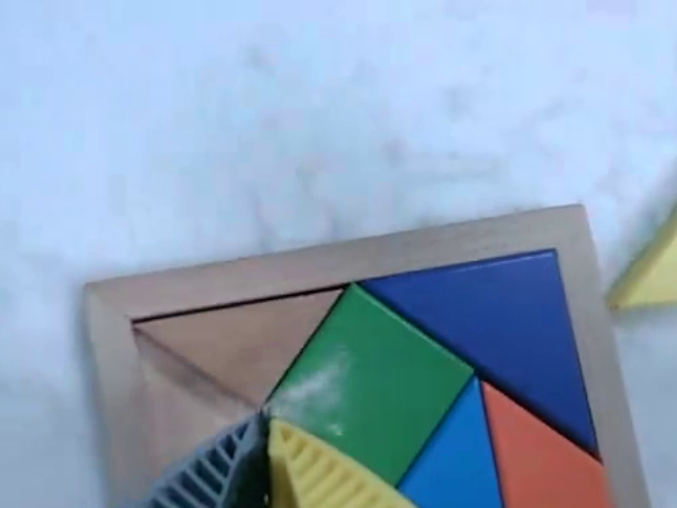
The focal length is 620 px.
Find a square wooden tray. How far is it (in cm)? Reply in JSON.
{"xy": [332, 265], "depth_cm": 13.1}
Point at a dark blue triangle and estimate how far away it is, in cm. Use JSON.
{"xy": [494, 326], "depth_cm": 13.1}
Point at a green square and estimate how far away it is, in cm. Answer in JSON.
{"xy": [370, 381], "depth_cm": 12.9}
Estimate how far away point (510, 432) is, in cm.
12.9
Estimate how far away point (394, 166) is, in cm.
14.0
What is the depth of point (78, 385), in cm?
13.6
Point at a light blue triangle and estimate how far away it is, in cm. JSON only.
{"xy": [461, 477], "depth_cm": 12.8}
